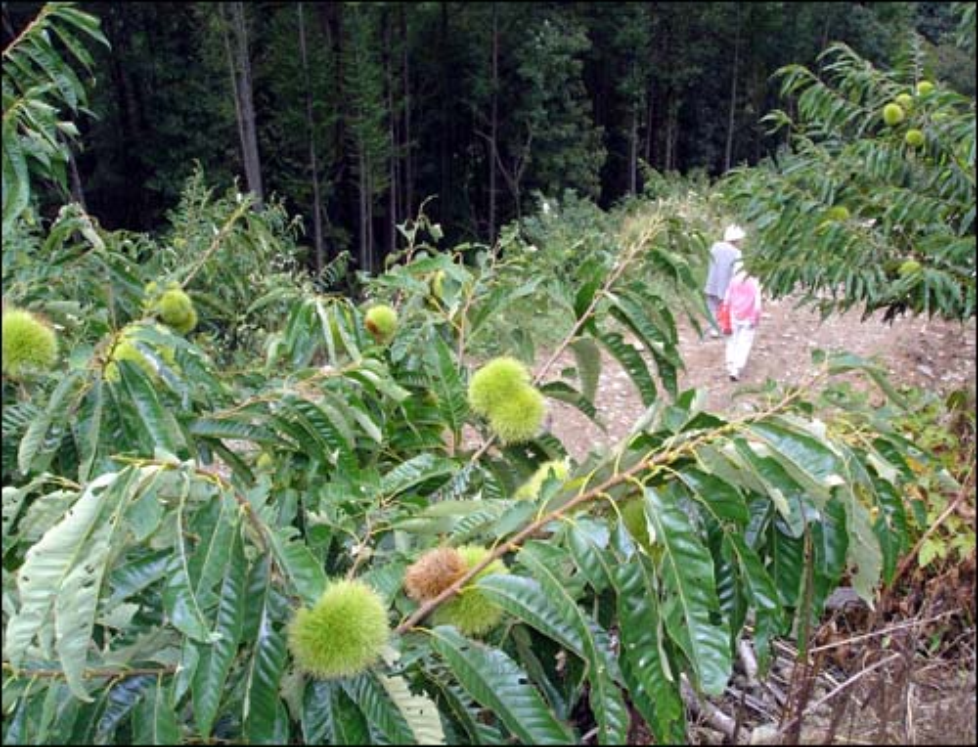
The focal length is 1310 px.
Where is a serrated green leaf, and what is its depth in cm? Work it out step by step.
Location: (225, 640)
Endpoints: (202, 734), (239, 519)
Apparent size = √((239 - 202)² + (734 - 519)²) = 218 px
Real size ≈ 14.4 cm
Depth = focal length · real size / apparent size = 1310 · 14.4 / 218 = 86.5 cm
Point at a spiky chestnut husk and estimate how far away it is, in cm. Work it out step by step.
Location: (339, 630)
Endpoints: (298, 665), (380, 597)
Apparent size = √((380 - 298)² + (665 - 597)²) = 107 px
Real size ≈ 7.3 cm
Depth = focal length · real size / apparent size = 1310 · 7.3 / 107 = 89.4 cm
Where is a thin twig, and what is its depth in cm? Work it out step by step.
Location: (591, 497)
Endpoints: (396, 630), (822, 372)
Apparent size = √((822 - 396)² + (630 - 372)²) = 498 px
Real size ≈ 37.0 cm
Depth = focal length · real size / apparent size = 1310 · 37.0 / 498 = 97.3 cm
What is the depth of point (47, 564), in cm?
84.7
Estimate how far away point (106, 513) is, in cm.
87.4
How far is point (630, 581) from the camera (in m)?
0.91
